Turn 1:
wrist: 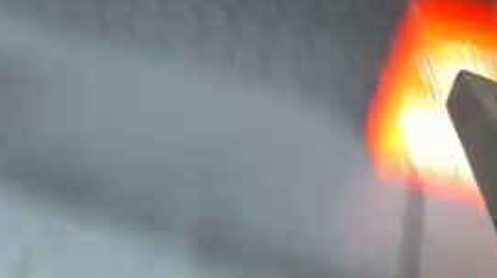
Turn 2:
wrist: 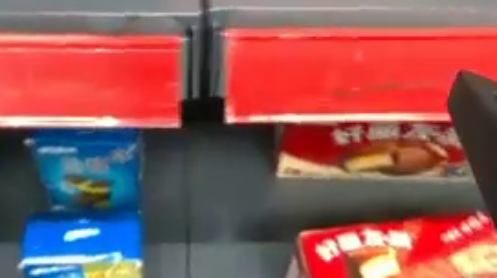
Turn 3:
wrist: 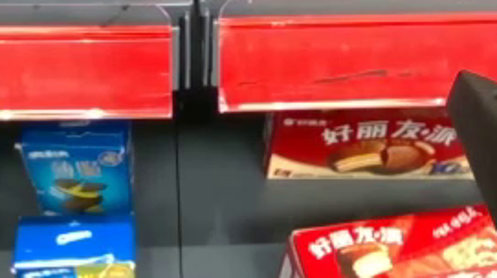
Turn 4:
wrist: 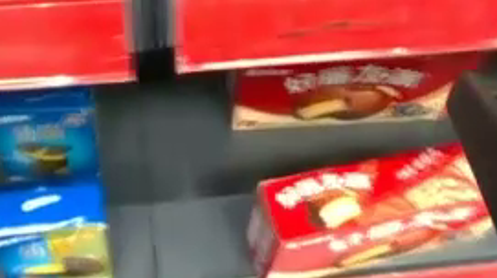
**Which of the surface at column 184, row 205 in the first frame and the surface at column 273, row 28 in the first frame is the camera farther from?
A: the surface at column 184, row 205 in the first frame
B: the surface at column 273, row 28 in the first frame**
B: the surface at column 273, row 28 in the first frame

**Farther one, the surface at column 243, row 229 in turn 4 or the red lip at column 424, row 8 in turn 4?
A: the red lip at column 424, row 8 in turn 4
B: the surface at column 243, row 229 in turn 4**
B: the surface at column 243, row 229 in turn 4

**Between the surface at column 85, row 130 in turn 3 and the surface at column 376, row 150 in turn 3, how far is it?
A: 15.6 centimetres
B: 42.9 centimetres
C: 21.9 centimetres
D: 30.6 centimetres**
D: 30.6 centimetres

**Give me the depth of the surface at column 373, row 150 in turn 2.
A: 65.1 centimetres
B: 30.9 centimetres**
A: 65.1 centimetres

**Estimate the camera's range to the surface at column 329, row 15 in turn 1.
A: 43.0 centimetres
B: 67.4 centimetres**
A: 43.0 centimetres

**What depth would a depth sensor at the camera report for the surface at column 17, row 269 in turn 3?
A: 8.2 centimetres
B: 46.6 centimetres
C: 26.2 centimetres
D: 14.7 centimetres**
B: 46.6 centimetres

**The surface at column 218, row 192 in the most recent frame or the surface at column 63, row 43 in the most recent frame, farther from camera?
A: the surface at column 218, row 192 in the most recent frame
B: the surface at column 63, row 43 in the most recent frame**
A: the surface at column 218, row 192 in the most recent frame

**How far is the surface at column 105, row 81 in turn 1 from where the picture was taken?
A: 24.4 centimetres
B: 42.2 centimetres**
B: 42.2 centimetres

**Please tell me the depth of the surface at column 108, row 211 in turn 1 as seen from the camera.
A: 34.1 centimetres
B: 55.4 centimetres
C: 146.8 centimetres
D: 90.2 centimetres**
A: 34.1 centimetres

